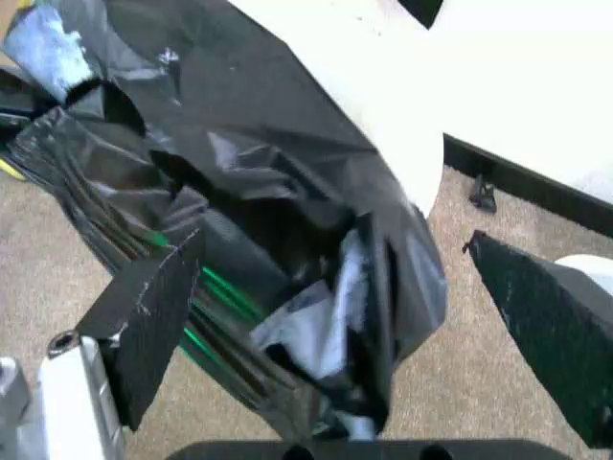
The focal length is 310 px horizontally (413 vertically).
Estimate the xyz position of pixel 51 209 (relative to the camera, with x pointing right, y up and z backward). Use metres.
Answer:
(-0.396, 0.027, -0.481)

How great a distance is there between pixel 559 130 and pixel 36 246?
0.82m

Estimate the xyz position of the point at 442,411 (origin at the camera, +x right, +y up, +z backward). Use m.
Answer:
(0.198, -0.192, -0.438)

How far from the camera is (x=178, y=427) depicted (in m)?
0.38

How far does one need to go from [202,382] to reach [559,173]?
0.63 m

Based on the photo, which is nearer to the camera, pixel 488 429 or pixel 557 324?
pixel 557 324

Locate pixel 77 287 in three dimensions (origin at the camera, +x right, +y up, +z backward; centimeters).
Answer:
(-32.6, -6.0, -44.2)

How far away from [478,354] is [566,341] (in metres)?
0.46

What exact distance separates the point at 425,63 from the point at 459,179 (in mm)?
189

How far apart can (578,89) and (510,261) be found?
0.51 meters

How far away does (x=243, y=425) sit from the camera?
0.39 m

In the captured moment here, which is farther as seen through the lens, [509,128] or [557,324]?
[509,128]

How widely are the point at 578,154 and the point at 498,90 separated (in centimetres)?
16.2

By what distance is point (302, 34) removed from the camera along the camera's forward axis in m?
0.30

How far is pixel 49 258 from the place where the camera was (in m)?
0.45

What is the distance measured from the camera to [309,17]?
297 mm

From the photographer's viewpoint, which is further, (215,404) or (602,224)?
(602,224)

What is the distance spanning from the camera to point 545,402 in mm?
459

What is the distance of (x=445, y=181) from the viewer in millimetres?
587

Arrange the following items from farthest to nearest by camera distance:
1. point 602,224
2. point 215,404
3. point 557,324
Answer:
point 602,224 → point 215,404 → point 557,324

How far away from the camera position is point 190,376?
404 mm

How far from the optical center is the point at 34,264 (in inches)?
17.61

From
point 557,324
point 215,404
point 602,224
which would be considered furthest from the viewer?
point 602,224
